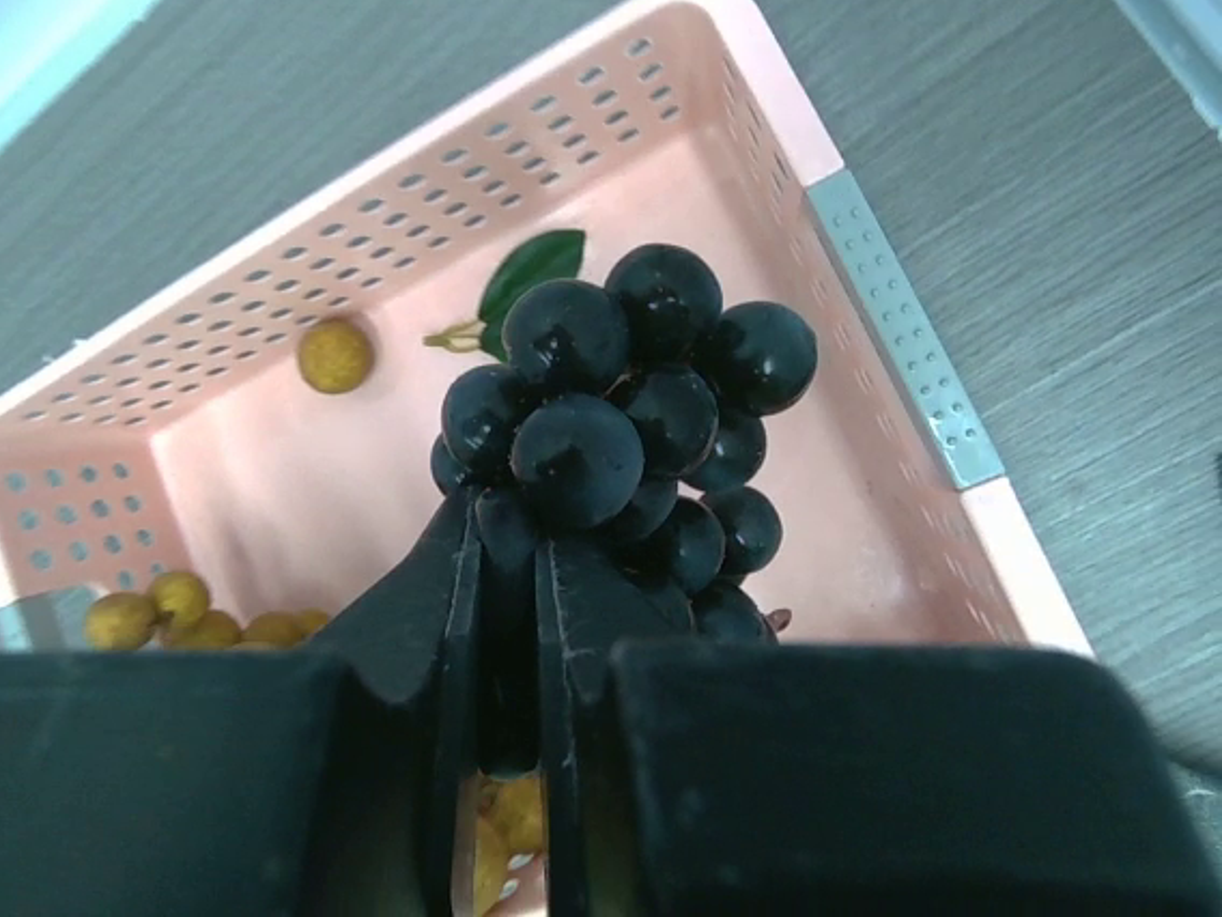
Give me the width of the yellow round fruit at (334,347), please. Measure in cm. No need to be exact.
Approximately 3 cm.
